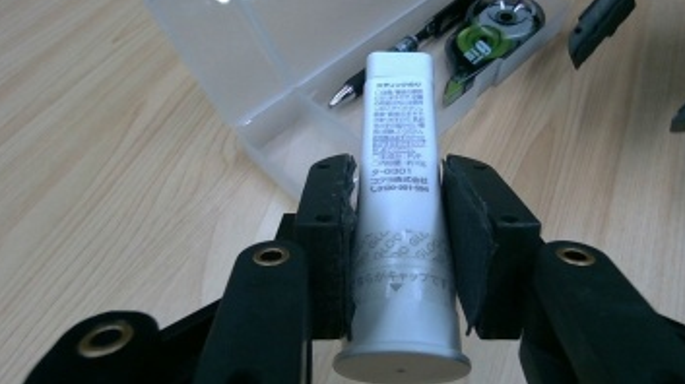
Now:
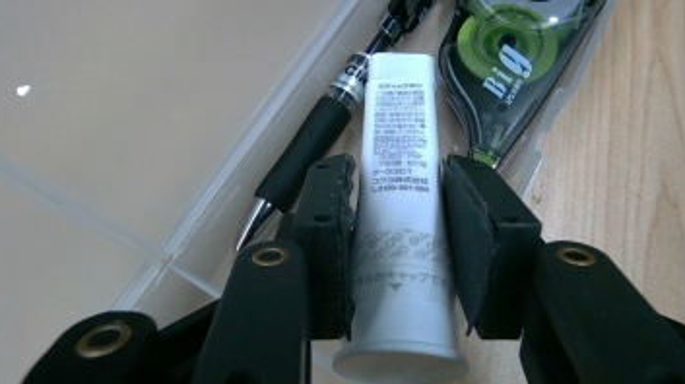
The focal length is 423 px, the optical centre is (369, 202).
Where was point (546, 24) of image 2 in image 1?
[506, 36]
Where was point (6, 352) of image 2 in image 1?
[200, 126]
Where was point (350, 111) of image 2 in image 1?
hidden
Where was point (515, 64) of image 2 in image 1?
[483, 49]
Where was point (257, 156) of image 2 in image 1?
[341, 72]
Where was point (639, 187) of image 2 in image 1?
[538, 120]
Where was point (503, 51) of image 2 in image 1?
[478, 43]
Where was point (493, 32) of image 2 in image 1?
[477, 36]
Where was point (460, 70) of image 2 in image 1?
[455, 47]
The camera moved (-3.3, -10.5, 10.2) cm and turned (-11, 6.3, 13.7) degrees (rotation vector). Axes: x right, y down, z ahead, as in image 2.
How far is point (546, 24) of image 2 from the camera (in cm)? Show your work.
In image 1: (506, 36)
Lens distortion: small
Corrected for the turn = (506, 36) rotated by (11, -6.3, -13.7) degrees = (412, -86)
Disparity in x = 412 − 546 = -134 px
Pixels from centre = 412 − 369 = 43 px
Depth = (focal length × move right − pixels from centre × move ahead) / disparity = (423 × (-3.3) − 43 × 10.2) / (-134) = (-1395.9 − 438.6) / (-134) = -1834.5 / (-134) = 13.7 cm
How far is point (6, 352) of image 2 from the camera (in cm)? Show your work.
In image 1: (200, 126)
Lens distortion: small
Corrected for the turn = (200, 126) rotated by (11, -6.3, -13.7) degrees = (109, 86)
Disparity in y = 86 − 352 = -266 px
Pixels from centre = 86 − 202 = -116 px
Depth = (focal length × move down − pixels from centre × move ahead) / disparity = (423 × (-10.5) − (-116) × 10.2) / (-266) = (-4441.5 − (-1183.2)) / (-266) = -3258.3 / (-266) = 12.2 cm
